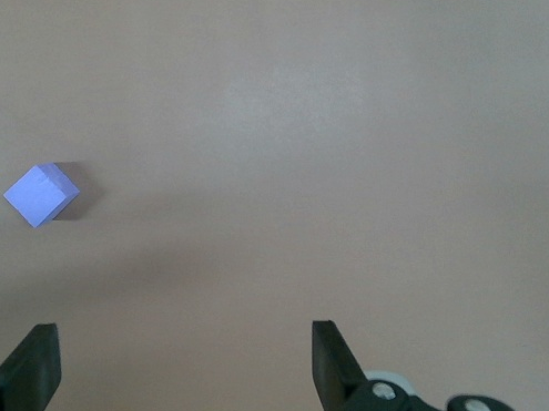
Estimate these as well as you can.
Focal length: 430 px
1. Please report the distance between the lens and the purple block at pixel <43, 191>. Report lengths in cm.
about 54.8cm
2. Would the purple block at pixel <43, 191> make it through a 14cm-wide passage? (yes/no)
yes
